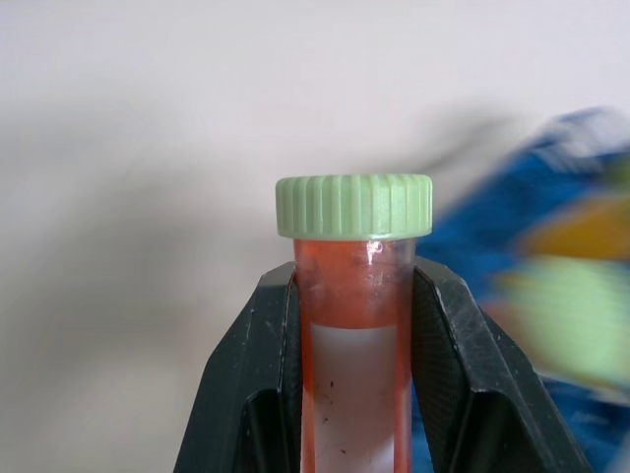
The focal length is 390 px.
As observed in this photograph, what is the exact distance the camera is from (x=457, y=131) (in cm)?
25.5

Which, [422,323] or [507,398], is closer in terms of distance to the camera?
[507,398]

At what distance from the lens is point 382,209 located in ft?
0.24

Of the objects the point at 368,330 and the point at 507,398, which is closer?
the point at 507,398

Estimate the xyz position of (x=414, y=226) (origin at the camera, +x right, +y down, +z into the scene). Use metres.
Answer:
(0.019, -0.002, 0.077)

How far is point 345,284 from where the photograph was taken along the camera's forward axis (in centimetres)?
7.9

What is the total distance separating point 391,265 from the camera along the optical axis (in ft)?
0.26

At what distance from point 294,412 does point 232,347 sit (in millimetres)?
16

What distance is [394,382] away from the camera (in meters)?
0.08

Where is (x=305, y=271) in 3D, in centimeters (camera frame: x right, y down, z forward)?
(-0.2, 0.7, 8.3)

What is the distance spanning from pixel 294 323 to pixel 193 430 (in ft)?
0.09

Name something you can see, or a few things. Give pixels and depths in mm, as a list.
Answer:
- tube (353, 296): 79 mm

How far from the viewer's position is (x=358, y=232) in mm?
73

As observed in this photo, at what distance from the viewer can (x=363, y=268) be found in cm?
7.8

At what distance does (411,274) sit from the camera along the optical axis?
0.09 meters

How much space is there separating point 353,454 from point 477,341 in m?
0.04

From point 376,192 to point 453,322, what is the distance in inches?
1.06
